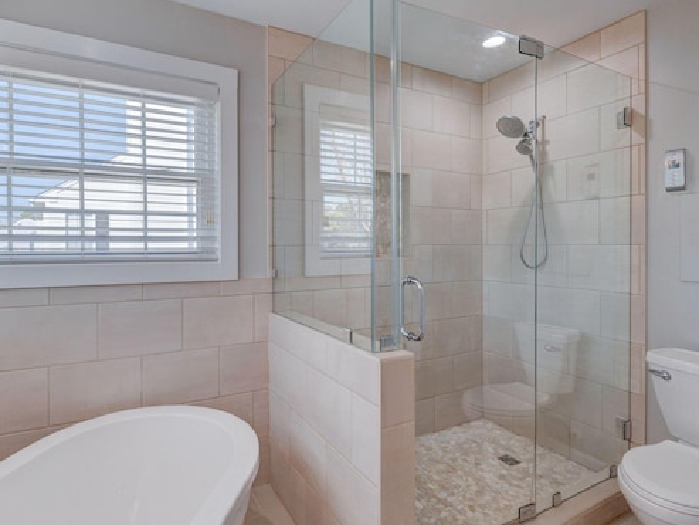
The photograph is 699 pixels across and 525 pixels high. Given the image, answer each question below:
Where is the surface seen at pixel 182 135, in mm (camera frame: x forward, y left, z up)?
(1872, 838, 633)

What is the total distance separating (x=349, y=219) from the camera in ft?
5.27

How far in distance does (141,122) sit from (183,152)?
227 millimetres

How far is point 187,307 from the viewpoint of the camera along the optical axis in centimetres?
188

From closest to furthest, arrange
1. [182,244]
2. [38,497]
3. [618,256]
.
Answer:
1. [38,497]
2. [182,244]
3. [618,256]

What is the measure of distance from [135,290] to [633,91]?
8.90 feet

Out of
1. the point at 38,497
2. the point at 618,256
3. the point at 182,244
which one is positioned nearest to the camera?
the point at 38,497

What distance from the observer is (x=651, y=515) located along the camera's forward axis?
4.99 ft

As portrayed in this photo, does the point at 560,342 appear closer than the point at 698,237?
No

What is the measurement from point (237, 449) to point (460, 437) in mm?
1441

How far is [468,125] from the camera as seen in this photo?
241cm

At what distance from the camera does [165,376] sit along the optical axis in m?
1.84

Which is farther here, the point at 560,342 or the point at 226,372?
the point at 560,342

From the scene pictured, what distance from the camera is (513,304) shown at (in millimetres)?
2441

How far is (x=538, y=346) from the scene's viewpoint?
2344 mm

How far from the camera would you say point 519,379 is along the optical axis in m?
2.40

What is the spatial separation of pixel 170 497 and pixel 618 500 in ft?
6.89

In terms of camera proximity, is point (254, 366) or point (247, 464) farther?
point (254, 366)

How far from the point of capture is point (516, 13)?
204 centimetres

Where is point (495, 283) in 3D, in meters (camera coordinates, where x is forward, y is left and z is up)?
(2.49, -0.88, -0.12)

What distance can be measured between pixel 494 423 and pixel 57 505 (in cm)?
221

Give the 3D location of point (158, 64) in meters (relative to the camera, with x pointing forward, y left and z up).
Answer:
(1.76, 0.91, 0.94)

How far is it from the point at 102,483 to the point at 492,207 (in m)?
2.40
